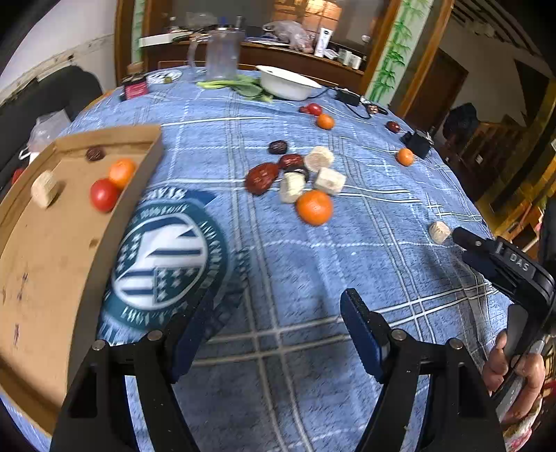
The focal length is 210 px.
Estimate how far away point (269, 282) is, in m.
0.157
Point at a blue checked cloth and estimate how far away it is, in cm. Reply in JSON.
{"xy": [278, 261], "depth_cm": 17.0}
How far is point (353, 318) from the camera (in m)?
0.092
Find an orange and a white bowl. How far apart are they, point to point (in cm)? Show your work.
Orange: pixel (314, 207), depth ≈ 18.8 cm
White bowl: pixel (288, 83), depth ≈ 35.2 cm
Gap across the image ≈ 28.0 cm
Depth gap = 35.2 - 18.8 = 16.4 cm
Straight-line distance = √(gap across the image² + depth gap²) = √(28.0² + 16.4²) = 32.4 cm
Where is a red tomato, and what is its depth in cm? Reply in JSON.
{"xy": [104, 194], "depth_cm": 14.2}
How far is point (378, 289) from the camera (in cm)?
17.4
